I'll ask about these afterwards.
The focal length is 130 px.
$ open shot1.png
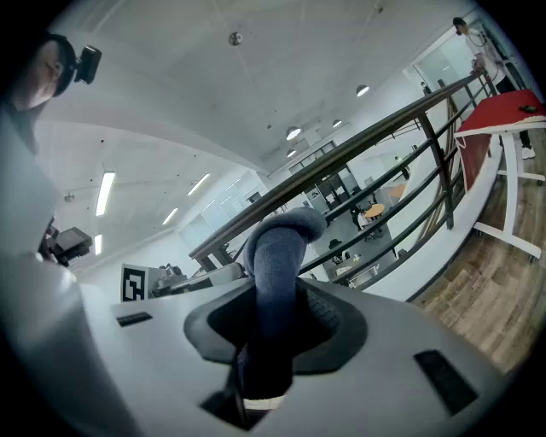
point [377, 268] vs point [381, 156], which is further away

Looking at point [377, 268] and point [381, 156], the one further back is point [381, 156].

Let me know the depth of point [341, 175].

Seen from the camera, point [341, 175] lies at a depth of 8.42 m.

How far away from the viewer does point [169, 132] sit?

The z-distance from the camera to point [169, 132] is 1.07 m.

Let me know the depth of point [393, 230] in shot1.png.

The estimated depth of point [393, 230] in shot1.png from the camera is 2.14 m.

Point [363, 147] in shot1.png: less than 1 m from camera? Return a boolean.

True

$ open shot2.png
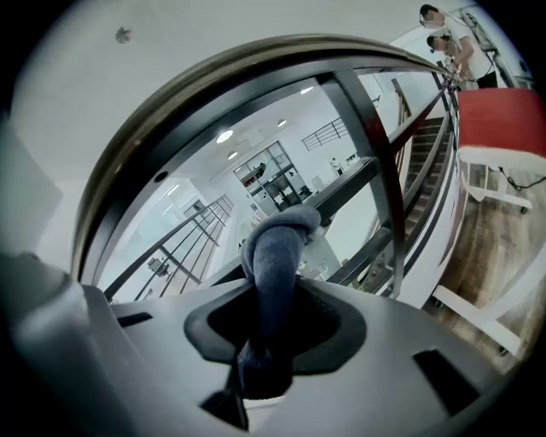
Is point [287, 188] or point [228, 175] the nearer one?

Comparing how far point [287, 188] and point [228, 175] are from the camera, the nearer is point [228, 175].

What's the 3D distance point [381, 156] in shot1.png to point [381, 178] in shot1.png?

A string stretched from point [381, 156] in shot1.png to point [381, 178] in shot1.png would measure 9.62 m.

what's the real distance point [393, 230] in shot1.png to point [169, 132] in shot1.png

Going straight from point [393, 230] in shot1.png to point [169, 132] in shot1.png covers 4.06 m.

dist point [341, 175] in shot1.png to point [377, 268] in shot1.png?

As the crow flies, point [341, 175] in shot1.png to point [377, 268] in shot1.png is 6.93 m.

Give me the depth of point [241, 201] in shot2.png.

The distance from the camera to point [241, 201] in shot2.png is 8.28 m.

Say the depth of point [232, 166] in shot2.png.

The distance from the camera to point [232, 166] in shot2.png is 7.50 m.

